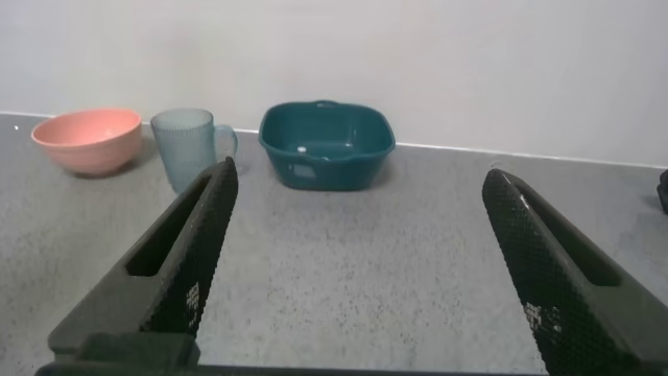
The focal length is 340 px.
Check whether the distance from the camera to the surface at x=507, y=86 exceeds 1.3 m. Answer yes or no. No.
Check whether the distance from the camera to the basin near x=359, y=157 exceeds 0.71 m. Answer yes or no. No.
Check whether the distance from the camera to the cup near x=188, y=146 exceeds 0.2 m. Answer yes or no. Yes.
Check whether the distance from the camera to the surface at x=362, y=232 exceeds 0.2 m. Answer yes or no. Yes.
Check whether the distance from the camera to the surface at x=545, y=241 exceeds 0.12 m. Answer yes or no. No.
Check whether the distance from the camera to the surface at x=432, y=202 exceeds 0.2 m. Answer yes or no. Yes.
